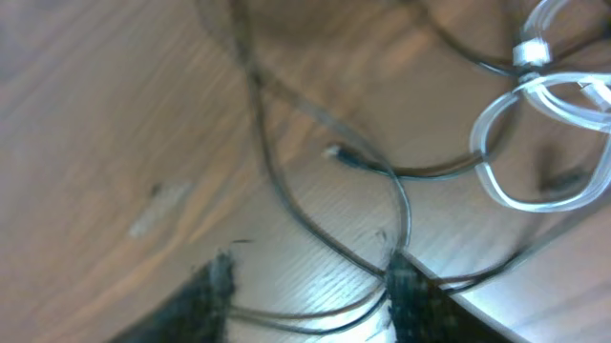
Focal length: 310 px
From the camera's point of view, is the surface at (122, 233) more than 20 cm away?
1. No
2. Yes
2
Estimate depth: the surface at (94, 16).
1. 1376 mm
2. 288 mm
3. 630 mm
2
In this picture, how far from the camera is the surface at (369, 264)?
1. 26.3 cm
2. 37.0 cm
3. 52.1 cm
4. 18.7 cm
1
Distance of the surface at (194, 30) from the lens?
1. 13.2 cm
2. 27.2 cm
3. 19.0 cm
2
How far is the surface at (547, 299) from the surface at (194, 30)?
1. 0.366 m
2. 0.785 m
1
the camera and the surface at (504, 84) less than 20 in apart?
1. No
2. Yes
2
